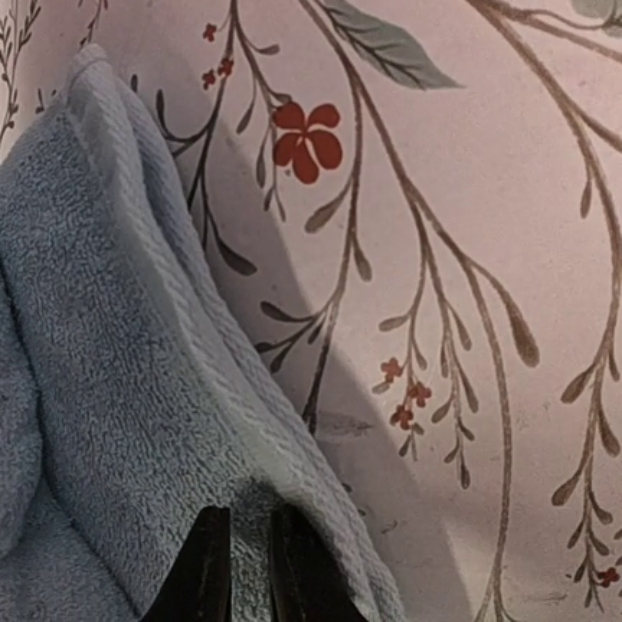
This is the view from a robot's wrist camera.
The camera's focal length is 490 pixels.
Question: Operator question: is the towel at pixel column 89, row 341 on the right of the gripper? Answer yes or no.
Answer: no

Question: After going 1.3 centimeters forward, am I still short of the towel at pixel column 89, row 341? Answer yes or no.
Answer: yes

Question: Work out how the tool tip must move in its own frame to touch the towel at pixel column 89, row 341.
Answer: 3.7 centimeters to the left / 2.7 centimeters up / 2.9 centimeters forward

